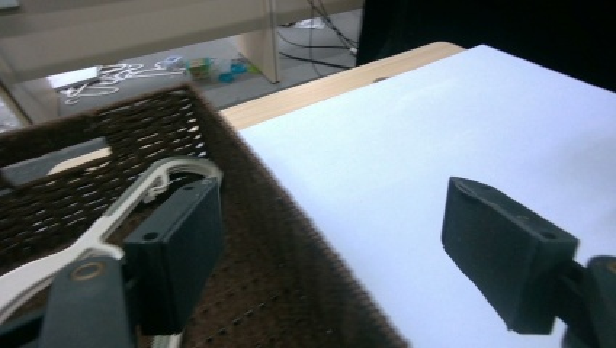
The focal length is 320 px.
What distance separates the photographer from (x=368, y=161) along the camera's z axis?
1.305 ft

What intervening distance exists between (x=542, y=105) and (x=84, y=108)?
197.9 centimetres

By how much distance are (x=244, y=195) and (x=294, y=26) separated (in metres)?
2.370

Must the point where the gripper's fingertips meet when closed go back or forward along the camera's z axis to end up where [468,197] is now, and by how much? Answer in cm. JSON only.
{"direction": "back", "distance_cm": 2.6}

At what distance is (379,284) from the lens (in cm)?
28.0

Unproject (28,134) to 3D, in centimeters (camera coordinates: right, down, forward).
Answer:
(-23.2, -3.3, 25.9)

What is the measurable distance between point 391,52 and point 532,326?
62.28 inches

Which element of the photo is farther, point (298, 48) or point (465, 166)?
point (298, 48)

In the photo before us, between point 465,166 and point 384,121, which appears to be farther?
point 384,121

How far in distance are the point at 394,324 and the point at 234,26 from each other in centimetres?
157.1

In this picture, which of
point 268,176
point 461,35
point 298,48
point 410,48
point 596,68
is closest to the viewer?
point 268,176

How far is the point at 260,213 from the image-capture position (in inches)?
10.38

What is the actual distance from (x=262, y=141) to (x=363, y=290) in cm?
30.8

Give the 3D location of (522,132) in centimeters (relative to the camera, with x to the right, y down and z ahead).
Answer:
(29.9, -5.8, 43.7)

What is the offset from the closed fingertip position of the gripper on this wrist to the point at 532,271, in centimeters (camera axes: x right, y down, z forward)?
(3.9, 1.4, -4.6)

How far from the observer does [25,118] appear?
4.240 feet

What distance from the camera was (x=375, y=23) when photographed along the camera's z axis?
141.4 cm

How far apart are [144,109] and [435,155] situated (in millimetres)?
338

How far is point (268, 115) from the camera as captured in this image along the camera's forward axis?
50.6 centimetres

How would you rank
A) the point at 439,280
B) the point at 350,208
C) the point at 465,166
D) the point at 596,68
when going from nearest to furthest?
the point at 439,280
the point at 350,208
the point at 465,166
the point at 596,68

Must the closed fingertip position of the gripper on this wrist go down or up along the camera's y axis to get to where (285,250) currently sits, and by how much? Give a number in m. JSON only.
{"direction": "down", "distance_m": 0.051}

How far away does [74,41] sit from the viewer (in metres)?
1.253

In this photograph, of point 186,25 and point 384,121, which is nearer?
point 384,121

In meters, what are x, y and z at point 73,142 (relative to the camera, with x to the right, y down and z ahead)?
(-0.212, -0.028, 0.282)

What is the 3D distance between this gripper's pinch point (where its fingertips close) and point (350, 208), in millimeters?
236

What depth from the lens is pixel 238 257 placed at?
0.965 feet

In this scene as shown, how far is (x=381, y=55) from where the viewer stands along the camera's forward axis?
1.517 metres
